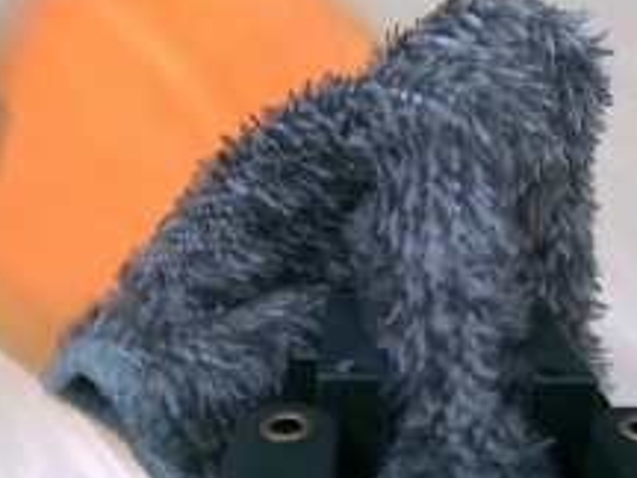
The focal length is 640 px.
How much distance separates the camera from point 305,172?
3.7 inches
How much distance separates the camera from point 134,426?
3.5 inches
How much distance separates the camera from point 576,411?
2.8 inches
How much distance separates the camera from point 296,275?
3.8 inches
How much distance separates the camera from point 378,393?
2.9 inches
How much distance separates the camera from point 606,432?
2.6 inches
